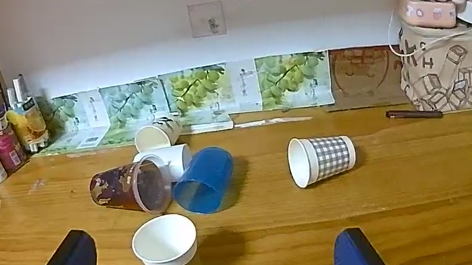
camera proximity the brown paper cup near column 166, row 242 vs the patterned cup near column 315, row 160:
brown paper cup
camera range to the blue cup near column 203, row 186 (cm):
52.8
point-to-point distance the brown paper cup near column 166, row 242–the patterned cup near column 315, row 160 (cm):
23.5
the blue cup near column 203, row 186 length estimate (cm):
10.6
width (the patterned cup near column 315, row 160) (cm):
6.0
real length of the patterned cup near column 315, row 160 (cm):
10.2
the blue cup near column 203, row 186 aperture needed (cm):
6.6
